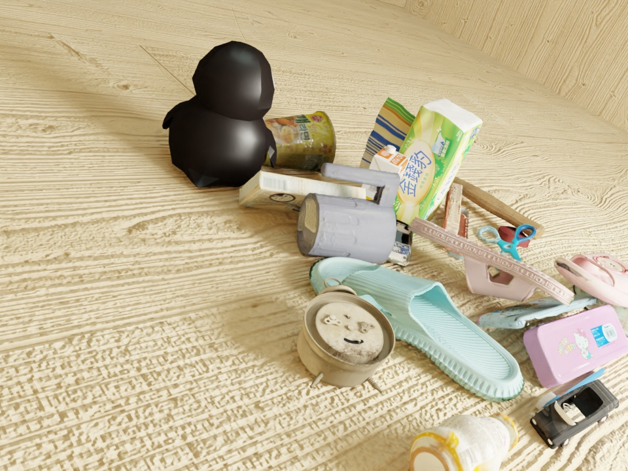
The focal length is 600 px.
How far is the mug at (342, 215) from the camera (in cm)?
75.7
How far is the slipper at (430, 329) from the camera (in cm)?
68.1
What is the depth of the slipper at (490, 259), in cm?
80.8
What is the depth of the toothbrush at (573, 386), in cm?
71.4
